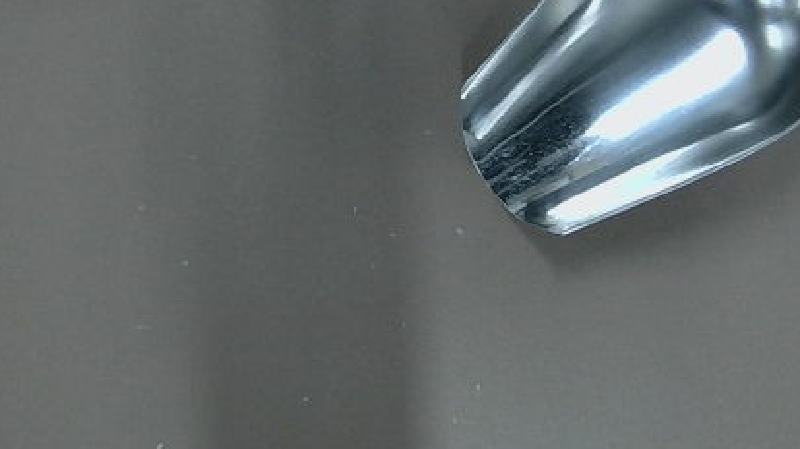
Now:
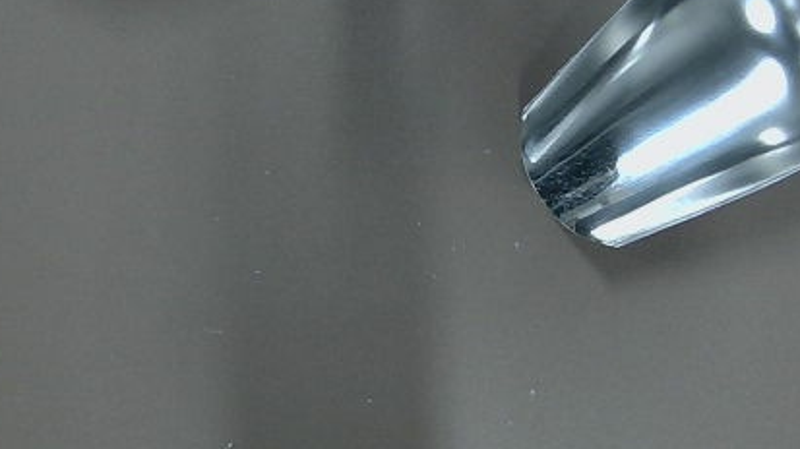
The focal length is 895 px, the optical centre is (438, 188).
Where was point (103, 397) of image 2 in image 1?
[26, 398]
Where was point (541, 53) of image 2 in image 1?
[485, 24]
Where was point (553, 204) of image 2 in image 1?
[498, 187]
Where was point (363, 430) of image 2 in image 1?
[300, 429]
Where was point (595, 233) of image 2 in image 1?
[543, 218]
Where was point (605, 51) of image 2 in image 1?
[553, 19]
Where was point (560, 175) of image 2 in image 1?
[506, 156]
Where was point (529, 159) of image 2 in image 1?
[473, 138]
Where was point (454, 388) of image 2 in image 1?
[395, 383]
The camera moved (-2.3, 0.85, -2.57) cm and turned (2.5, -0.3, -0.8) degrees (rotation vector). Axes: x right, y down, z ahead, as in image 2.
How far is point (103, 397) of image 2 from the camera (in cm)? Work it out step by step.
Match in image 1: (26, 398)
Lens distortion: small
With the camera's turn undone = (26, 398) rotated by (-2.5, 0.3, 0.8) degrees = (24, 433)
Disparity in x = 24 − 103 = -79 px
Pixels from centre = 24 − 438 = -414 px
Depth = (focal length × move right − pixels from centre × move ahead) / disparity = (895 × (-2.3) − (-414) × (-2.57)) / (-79) = (-2058.5 − 1063.98) / (-79) = -3122.48 / (-79) = 39.5 cm
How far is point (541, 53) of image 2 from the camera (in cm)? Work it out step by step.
Match in image 1: (485, 24)
Lens distortion: small
With the camera's turn undone = (485, 24) rotated by (-2.5, 0.3, 0.8) degrees = (491, 65)
Disparity in x = 491 − 541 = -50 px
Pixels from centre = 491 − 438 = 53 px
Depth = (focal length × move right − pixels from centre × move ahead) / disparity = (895 × (-2.3) − 53 × (-2.57)) / (-50) = (-2058.5 − (-136.21)) / (-50) = -1922.29 / (-50) = 38.4 cm
